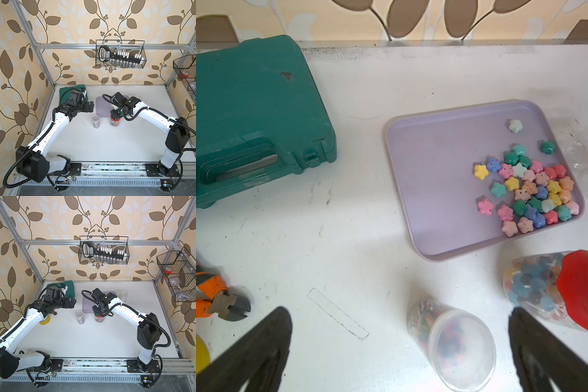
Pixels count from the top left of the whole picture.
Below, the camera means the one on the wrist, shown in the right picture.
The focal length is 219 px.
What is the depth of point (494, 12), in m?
0.44
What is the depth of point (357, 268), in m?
0.29
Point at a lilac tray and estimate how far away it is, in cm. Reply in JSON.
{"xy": [393, 163], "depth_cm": 34.6}
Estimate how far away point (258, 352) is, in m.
0.07
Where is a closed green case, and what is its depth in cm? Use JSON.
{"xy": [206, 119], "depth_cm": 26.6}
